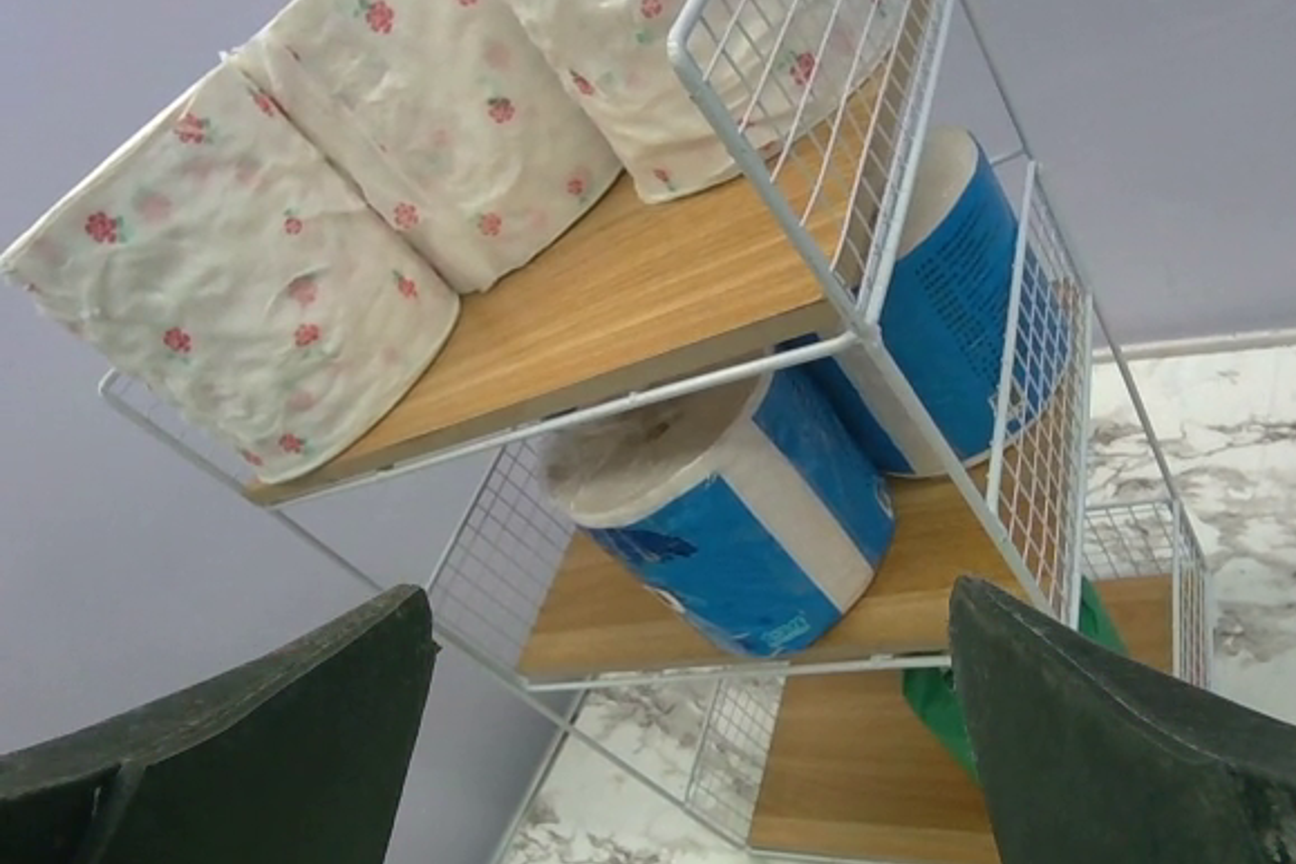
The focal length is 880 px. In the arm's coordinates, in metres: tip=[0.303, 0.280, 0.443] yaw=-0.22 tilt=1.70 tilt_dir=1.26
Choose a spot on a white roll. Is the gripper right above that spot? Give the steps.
White roll: pixel (406, 68)
Going straight down, the gripper lands: below the image
Gap right in the image: about -0.062 m
Gap up in the image: about 0.204 m
Image right, in the arm's axes = (cos(yaw), sin(yaw)) = (cos(-0.22), sin(-0.22)) = (0.976, -0.218)
Image up, in the arm's axes = (-sin(yaw), cos(yaw)) = (0.218, 0.976)
Move = gap right * image right + gap up * image up = -0.062 * (0.976, -0.218) + 0.204 * (0.218, 0.976) = (-0.016, 0.213) m
Target = tip + move = (0.303, 0.280) + (-0.016, 0.213) = (0.287, 0.493) m
Distance to move = sqrt((-0.016)^2 + 0.213^2) = 0.214 m
Lined up (within 0.02 m)? 0.214 >= 0.02, so no
